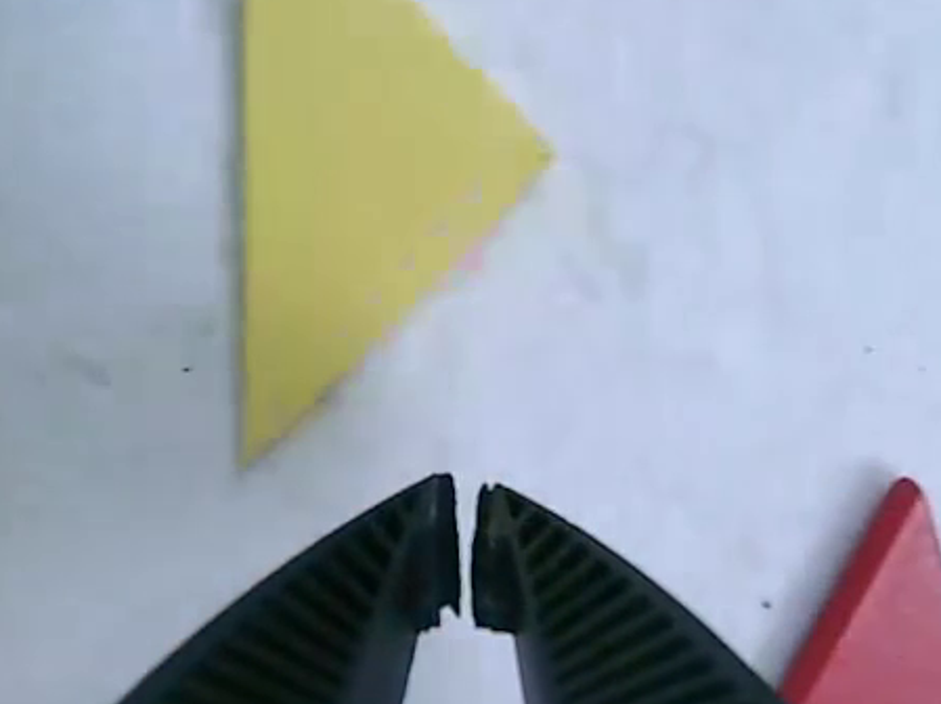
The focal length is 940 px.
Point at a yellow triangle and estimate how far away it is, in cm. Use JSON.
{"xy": [346, 162], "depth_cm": 14.1}
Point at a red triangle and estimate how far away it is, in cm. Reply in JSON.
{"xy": [912, 673], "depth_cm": 15.0}
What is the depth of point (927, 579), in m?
0.147
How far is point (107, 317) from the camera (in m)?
0.152
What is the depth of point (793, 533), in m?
0.154
